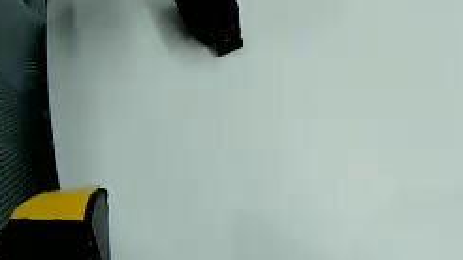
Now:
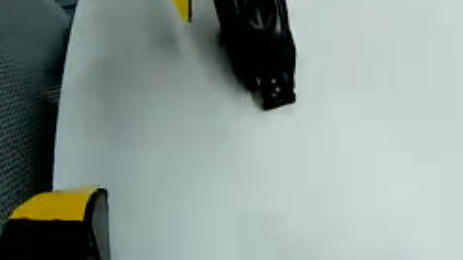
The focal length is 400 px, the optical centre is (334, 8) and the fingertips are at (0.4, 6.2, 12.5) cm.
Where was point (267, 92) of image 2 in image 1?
[220, 43]
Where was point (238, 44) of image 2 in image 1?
[191, 7]
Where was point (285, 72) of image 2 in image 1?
[232, 23]
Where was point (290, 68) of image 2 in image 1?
[236, 20]
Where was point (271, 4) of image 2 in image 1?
out of view
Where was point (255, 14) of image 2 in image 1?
out of view
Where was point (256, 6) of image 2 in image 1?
out of view
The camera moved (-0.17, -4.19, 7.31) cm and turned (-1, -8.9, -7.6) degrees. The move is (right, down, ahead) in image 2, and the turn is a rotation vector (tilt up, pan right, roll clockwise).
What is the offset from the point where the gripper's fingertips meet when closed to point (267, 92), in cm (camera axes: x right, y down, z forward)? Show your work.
In image 1: (220, 43)
Lens distortion: small
Corrected for the turn = (220, 43) rotated by (1, 8.9, 7.6) degrees = (282, 24)
Shift in y = 24 - 92 = -68 px
Pixels from centre = 24 - 8 = 16 px
Depth = (focal length × move down - pixels from centre × move ahead) / shift = (400 × (-4.19) - 16 × 7.31) / (-68) = (-1676 - 116.96) / (-68) = -1792.96 / (-68) = 26.4 cm
Right of the camera = (x - centre x) × depth / focal length = (267 - 334) × 26.4 / 400 = -4.4 cm
Down from the camera = (y - centre y) × depth / focal length = (92 - 8) × 26.4 / 400 = 5.5 cm
Offset = (right, down, depth) - fingertips = (-4.4, 5.5, 26.4) - (0.4, 6.2, 12.5) = (-4.8, -0.7, 13.9) cm
Between the fingers? no
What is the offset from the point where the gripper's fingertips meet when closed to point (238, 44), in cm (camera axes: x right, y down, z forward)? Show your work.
In image 1: (191, 7)
Lens distortion: small
Corrected for the turn = (191, 7) rotated by (1, 8.9, 7.6) degrees = (259, -14)
Shift in y = -14 - 44 = -58 px
Pixels from centre = -14 - 8 = -22 px
Depth = (focal length × move down - pixels from centre × move ahead) / shift = (400 × (-4.19) - (-22) × 7.31) / (-58) = (-1676 - (-160.82)) / (-58) = -1515.18 / (-58) = 26.1 cm
Right of the camera = (x - centre x) × depth / focal length = (238 - 334) × 26.1 / 400 = -6.3 cm
Down from the camera = (y - centre y) × depth / focal length = (44 - 8) × 26.1 / 400 = 2.3 cm
Offset = (right, down, depth) - fingertips = (-6.3, 2.3, 26.1) - (0.4, 6.2, 12.5) = (-6.7, -3.9, 13.6) cm
Between the fingers? no
